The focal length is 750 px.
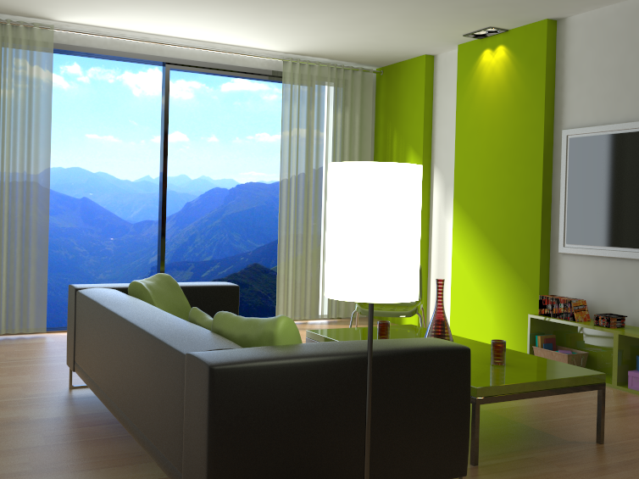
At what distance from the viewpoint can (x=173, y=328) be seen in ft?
9.72

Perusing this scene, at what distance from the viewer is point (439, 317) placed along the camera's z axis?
4145 millimetres

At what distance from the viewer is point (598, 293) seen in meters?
5.39

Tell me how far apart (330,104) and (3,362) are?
3.92 m

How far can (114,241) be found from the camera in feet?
42.2

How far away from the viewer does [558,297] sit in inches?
216

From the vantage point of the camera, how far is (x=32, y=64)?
20.4ft

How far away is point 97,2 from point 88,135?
7.28 metres

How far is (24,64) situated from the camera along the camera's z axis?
621 centimetres

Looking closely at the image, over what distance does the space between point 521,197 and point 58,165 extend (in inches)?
345

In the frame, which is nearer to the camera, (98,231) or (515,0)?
(515,0)

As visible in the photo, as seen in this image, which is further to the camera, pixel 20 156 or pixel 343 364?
pixel 20 156

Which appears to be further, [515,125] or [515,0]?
[515,125]

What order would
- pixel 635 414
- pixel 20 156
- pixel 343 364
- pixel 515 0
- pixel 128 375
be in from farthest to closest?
pixel 20 156 → pixel 515 0 → pixel 635 414 → pixel 128 375 → pixel 343 364

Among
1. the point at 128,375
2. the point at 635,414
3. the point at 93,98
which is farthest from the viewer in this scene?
the point at 93,98

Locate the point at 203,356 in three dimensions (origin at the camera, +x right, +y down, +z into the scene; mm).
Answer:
(-368, 372, 2415)

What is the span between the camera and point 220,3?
5588 millimetres

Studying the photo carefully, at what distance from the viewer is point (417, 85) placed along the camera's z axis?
285 inches

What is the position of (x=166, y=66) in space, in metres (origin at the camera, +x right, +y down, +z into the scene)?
(-1.41, -1.59, 6.91)

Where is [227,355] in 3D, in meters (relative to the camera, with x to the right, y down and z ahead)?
(-0.29, 0.37, 2.43)

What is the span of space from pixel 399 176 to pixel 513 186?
4.15m

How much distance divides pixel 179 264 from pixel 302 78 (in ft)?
21.6

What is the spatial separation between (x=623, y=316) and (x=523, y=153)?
1564 millimetres
